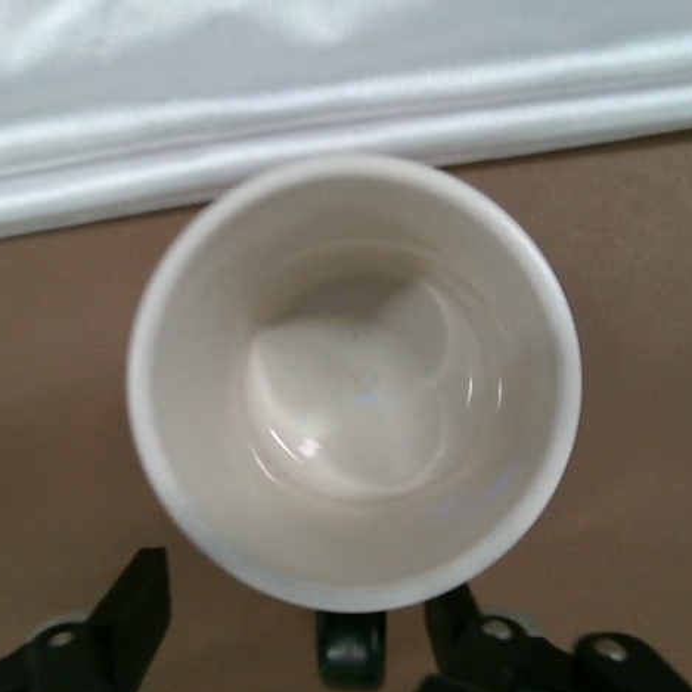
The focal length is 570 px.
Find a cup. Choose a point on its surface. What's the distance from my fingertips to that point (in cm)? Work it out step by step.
Where the fingertips would meet: at (296, 564), depth: about 16.4 cm
Cup: at (354, 357), depth: about 20.2 cm
Ahead = object depth - fingertip depth = 20.2 - 16.4 = 3.8 cm
Right of the fingertips: about 1.8 cm
Down from the fingertips: about -5.9 cm
Straight-line distance = sqrt(ahead^2 + right^2 + down^2) = sqrt(3.8^2 + 1.8^2 + (-5.9)^2) = 7.2 cm
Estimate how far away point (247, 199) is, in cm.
15.3
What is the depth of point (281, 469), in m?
0.20
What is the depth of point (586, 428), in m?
0.20
